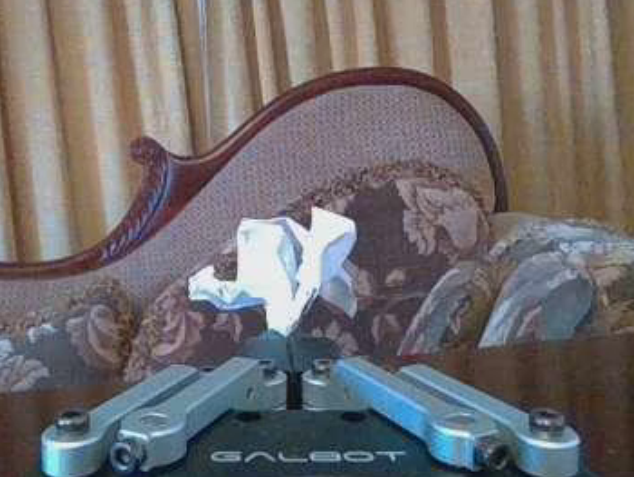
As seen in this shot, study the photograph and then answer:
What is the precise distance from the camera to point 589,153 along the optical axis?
2.265 meters

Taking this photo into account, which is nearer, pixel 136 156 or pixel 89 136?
pixel 136 156

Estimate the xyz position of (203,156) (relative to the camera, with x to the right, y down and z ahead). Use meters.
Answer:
(-0.263, -0.190, 1.625)

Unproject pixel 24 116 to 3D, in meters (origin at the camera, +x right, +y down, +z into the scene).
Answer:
(-0.875, -0.363, 2.032)

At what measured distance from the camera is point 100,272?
1.584 metres

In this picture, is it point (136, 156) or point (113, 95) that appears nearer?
point (136, 156)

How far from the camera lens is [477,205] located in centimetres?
141.8

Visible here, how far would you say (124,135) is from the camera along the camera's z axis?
2073 mm

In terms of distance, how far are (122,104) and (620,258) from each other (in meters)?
1.472

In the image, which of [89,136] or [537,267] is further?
[89,136]

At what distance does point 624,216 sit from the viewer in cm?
223.5

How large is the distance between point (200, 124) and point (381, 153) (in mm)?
731

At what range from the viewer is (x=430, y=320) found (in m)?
1.050

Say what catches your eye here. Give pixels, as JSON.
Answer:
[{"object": "white paper wad", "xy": [276, 269]}]

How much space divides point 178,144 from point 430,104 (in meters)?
0.796

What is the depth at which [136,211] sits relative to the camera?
160.7cm

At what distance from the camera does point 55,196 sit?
2066mm

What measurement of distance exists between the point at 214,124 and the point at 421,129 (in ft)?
2.402
